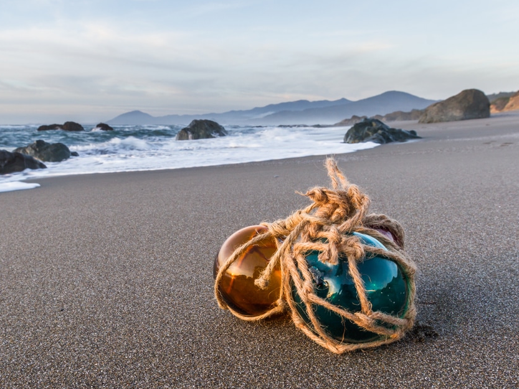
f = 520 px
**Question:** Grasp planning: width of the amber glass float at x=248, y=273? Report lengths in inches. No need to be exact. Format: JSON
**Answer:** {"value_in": 3}

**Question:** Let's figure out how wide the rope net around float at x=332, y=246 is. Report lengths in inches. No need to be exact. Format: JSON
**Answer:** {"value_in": 6}

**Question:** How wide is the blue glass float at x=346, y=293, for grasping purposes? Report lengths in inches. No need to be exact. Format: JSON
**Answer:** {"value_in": 3}

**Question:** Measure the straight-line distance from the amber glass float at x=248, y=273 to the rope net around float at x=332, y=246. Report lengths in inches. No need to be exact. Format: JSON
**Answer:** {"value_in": 3}

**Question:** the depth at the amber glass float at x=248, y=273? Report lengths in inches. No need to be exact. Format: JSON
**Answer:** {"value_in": 17}

